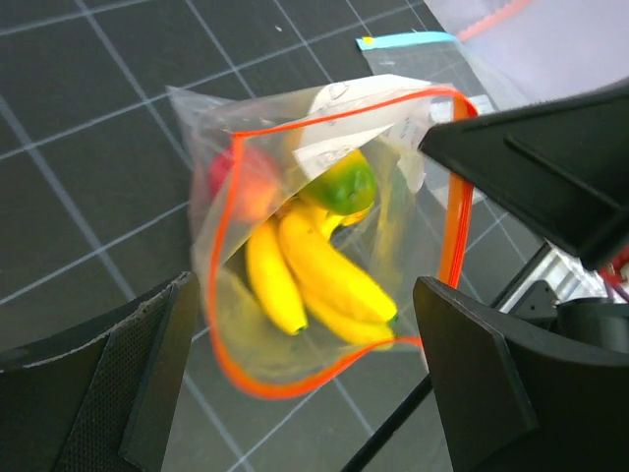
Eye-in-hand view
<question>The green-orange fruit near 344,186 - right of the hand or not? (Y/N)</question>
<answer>Y</answer>
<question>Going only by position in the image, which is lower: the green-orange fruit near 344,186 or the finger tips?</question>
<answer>In the image, the finger tips appear lower than the green-orange fruit near 344,186.</answer>
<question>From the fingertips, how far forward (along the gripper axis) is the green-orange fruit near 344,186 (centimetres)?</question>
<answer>Roughly 13 centimetres ahead of the tips.</answer>
